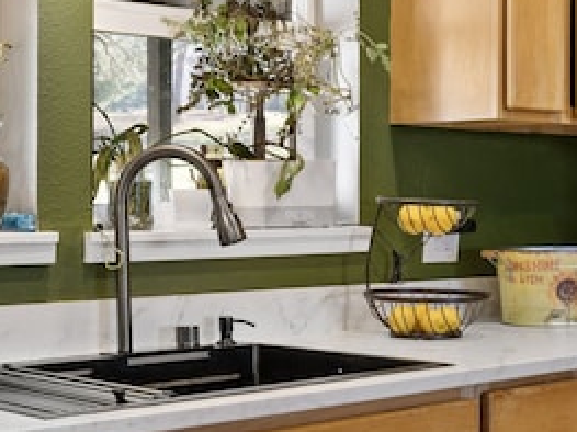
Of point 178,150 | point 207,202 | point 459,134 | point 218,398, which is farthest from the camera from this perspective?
point 459,134

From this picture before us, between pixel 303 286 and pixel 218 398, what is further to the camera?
pixel 303 286

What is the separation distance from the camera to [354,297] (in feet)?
10.2

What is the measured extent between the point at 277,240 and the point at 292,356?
0.35m

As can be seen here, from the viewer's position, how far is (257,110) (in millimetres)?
2953

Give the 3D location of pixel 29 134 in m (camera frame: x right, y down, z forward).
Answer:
(-0.50, -0.16, 2.53)

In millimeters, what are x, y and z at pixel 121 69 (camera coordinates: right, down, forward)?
(-365, -322, 2860)

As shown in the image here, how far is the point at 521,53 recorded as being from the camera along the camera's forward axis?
3.04 meters

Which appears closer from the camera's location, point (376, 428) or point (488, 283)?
point (376, 428)

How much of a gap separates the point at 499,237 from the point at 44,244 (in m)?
1.46

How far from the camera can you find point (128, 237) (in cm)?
252

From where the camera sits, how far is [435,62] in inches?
123

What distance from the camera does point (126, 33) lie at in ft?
9.39

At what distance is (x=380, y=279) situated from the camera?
318 cm

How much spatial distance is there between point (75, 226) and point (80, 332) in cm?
21

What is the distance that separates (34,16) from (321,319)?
38.6 inches

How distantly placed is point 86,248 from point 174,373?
11.8 inches

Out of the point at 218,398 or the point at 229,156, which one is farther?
the point at 229,156

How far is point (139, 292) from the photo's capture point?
8.82 ft

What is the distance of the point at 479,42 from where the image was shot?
3.03 m

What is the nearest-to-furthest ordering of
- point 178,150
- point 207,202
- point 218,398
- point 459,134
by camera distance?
point 218,398, point 178,150, point 207,202, point 459,134

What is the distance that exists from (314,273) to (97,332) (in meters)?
0.63

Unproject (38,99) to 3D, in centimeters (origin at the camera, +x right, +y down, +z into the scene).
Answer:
(-48, -23, 252)
